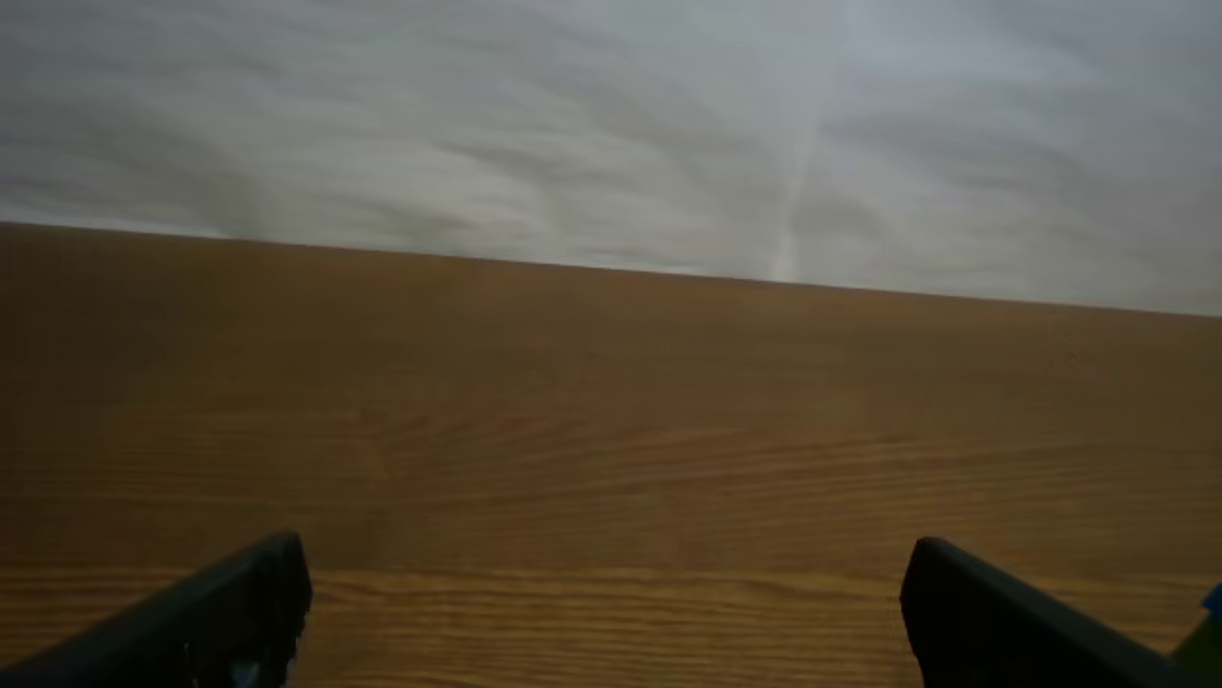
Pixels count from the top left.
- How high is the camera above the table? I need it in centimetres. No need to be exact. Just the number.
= 26
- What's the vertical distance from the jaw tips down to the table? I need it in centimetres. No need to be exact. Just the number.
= 18
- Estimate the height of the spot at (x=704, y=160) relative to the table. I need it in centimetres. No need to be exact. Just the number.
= 12
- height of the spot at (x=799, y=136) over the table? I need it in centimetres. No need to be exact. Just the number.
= 15
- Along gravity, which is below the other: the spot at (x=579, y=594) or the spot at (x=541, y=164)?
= spot at (x=579, y=594)
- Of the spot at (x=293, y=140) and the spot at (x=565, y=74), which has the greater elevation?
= spot at (x=565, y=74)
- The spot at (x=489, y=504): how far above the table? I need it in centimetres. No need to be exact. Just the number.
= 0
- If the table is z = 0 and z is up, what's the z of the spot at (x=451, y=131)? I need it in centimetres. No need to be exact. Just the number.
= 12
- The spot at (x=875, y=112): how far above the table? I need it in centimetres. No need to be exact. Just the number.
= 18
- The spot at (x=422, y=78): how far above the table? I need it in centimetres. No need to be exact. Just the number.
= 17
